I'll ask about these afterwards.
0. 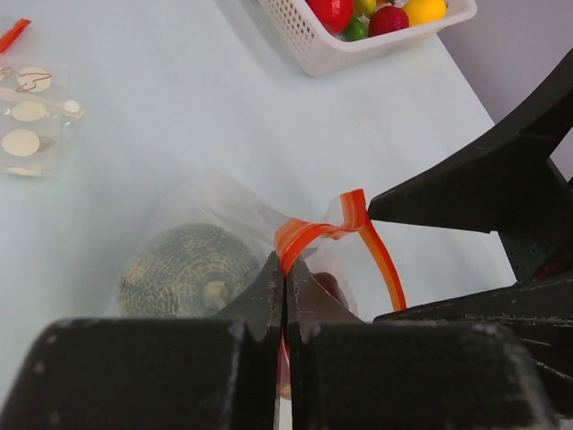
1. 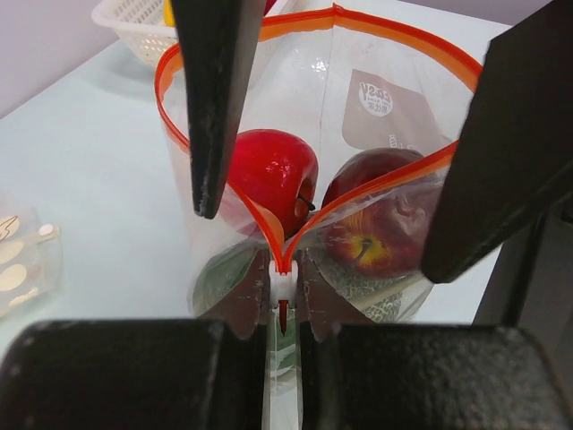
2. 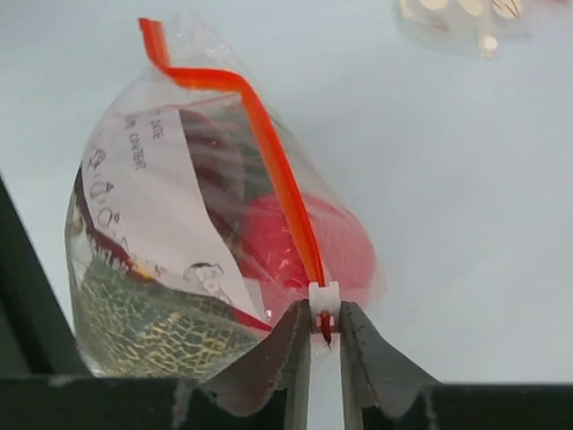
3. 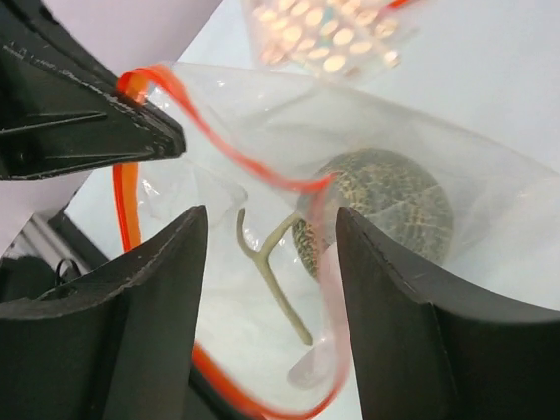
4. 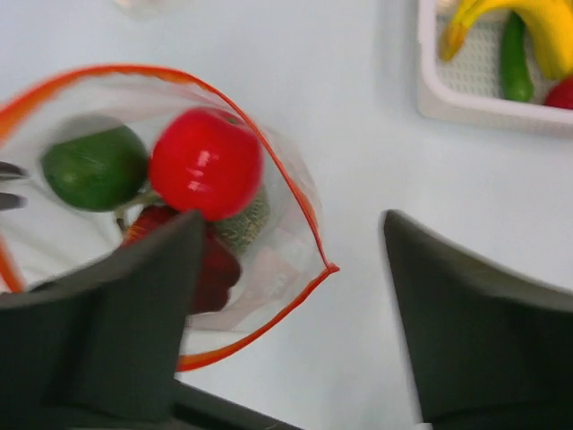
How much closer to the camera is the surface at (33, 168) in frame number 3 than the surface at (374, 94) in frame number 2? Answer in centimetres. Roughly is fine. 23cm
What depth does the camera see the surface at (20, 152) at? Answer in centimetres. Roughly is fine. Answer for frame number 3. 18cm
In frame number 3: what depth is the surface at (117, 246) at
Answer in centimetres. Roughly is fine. 62cm
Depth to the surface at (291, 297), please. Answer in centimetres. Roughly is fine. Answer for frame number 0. 10cm
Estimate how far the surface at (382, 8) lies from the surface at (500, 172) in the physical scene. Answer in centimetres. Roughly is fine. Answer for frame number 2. 18cm
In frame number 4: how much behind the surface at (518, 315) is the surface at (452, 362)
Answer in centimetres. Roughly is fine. 2cm
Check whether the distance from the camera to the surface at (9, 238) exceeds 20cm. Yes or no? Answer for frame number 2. yes
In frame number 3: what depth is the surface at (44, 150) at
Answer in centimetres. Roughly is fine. 19cm
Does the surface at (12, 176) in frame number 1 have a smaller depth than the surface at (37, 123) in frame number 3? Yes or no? no
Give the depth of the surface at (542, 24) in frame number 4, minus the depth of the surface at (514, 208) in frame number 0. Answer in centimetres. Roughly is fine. 21cm
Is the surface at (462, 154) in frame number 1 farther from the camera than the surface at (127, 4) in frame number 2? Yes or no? no
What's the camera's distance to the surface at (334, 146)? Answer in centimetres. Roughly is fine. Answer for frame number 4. 45cm
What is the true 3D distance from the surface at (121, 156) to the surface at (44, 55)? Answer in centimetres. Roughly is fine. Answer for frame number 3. 5cm
